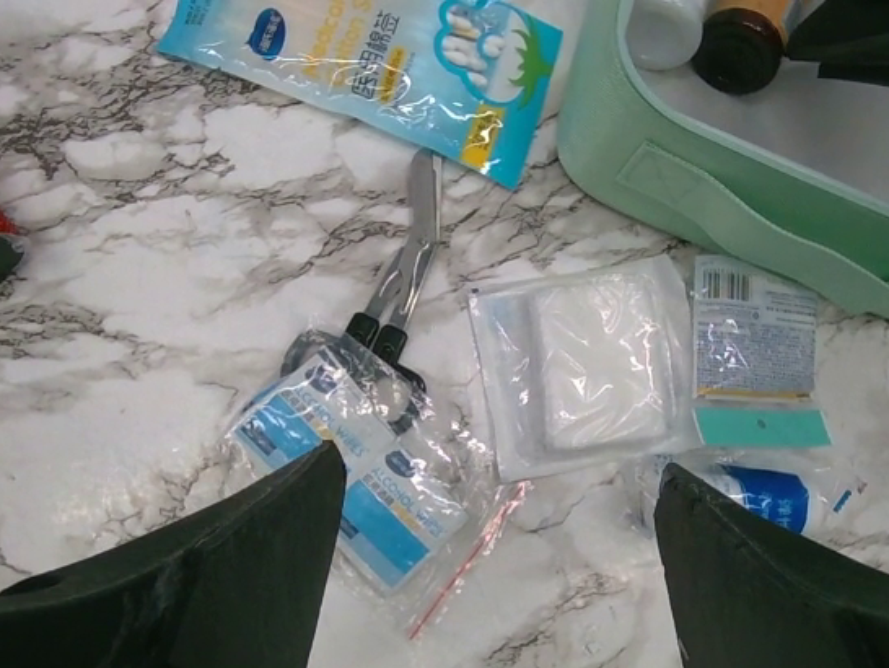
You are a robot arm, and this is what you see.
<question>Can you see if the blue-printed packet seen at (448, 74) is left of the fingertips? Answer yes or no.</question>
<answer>yes</answer>
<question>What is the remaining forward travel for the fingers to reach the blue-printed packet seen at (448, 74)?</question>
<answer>approx. 9 inches</answer>
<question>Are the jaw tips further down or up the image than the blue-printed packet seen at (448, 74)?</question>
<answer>down</answer>
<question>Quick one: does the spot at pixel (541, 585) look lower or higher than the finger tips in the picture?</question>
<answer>lower</answer>
